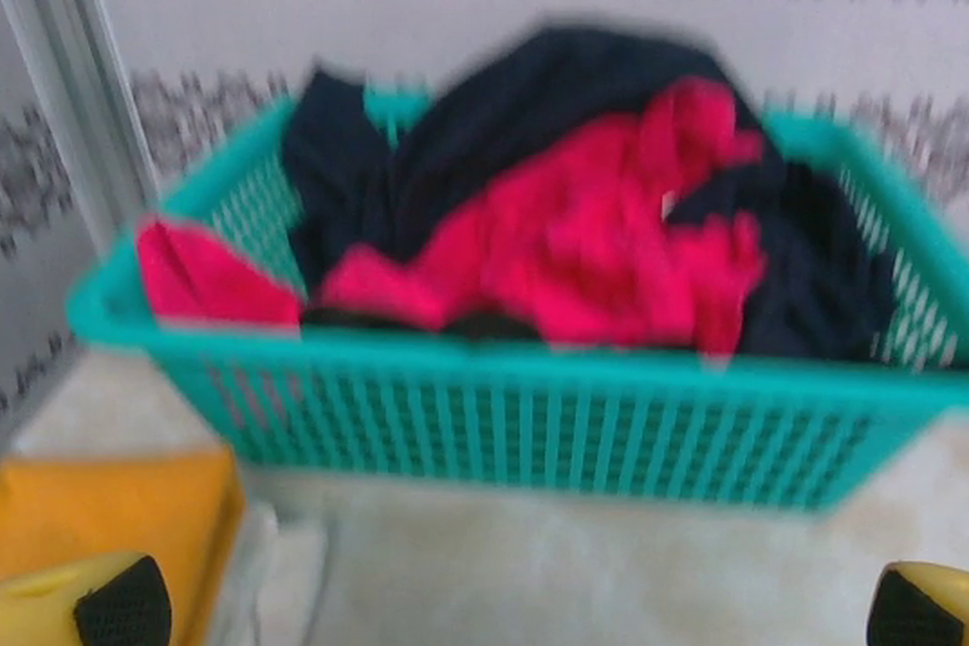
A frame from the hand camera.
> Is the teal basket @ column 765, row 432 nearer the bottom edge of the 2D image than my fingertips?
No.
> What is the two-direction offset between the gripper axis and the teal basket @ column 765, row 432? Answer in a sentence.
Move the gripper 3.7 inches to the right and 3.1 inches down.
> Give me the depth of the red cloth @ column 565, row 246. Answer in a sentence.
The camera sees the red cloth @ column 565, row 246 at a depth of 13.4 inches.
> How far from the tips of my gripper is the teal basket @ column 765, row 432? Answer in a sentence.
Right now, the teal basket is 7.8 inches from the gripper tips.
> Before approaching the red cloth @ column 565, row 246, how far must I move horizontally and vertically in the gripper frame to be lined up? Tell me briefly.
Move 0.9 inches to the right and 1.6 inches down.
